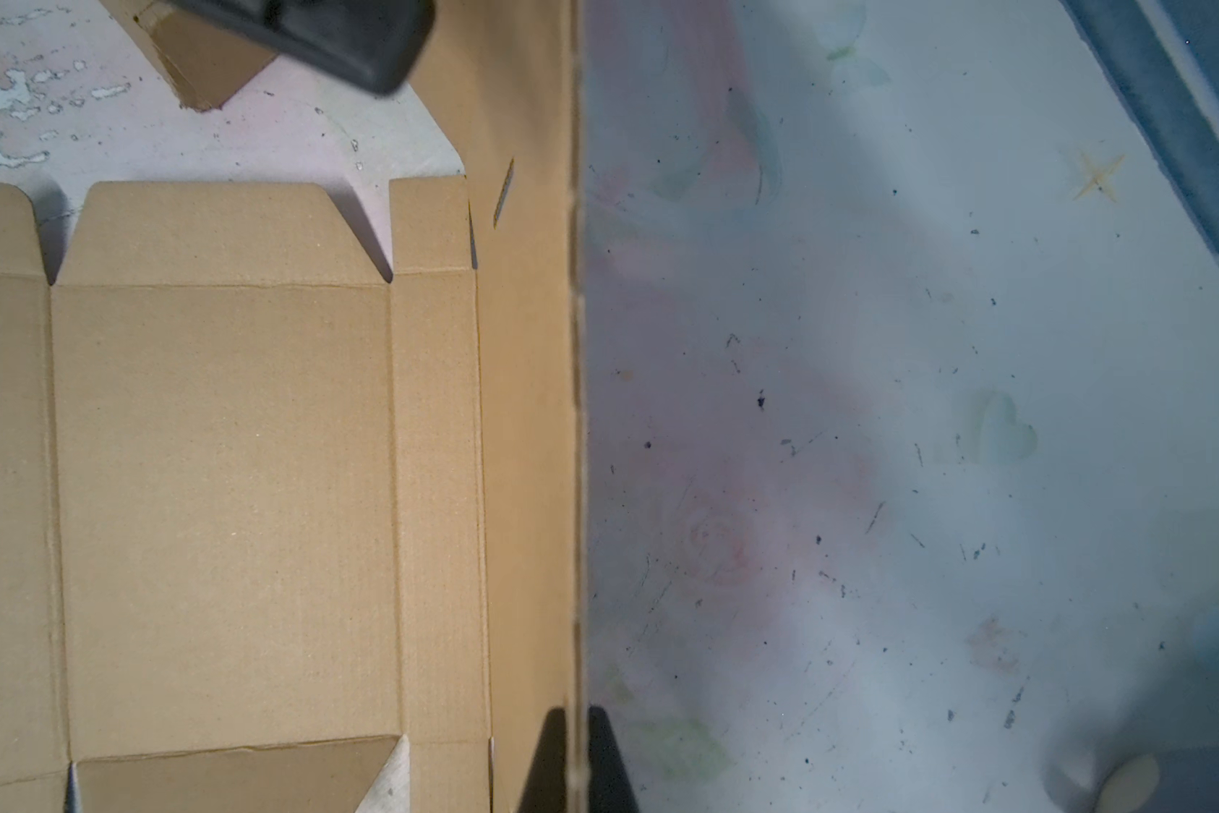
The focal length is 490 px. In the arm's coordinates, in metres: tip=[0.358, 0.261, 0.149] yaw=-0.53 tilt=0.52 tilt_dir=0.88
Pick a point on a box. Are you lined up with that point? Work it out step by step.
Box: at (257, 453)
Going straight down, the gripper lands at: (539, 584)
Error right in the image ≈ -0.124 m
Error up in the image ≈ 0.057 m
Image right, in the arm's axes = (cos(yaw), sin(yaw)) = (cos(-0.53), sin(-0.53)) = (0.863, -0.506)
Image up, in the arm's axes = (-sin(yaw), cos(yaw)) = (0.506, 0.863)
Move = error right × image right + error up × image up = -0.124 × (0.863, -0.506) + 0.057 × (0.506, 0.863) = (-0.078, 0.112) m
Target = tip + move = (0.358, 0.261) + (-0.078, 0.112) = (0.280, 0.373) m
Length of the move = √((-0.078)² + 0.112²) = 0.136 m
Lined up (within 0.02 m)? 0.136 ≥ 0.02, so no
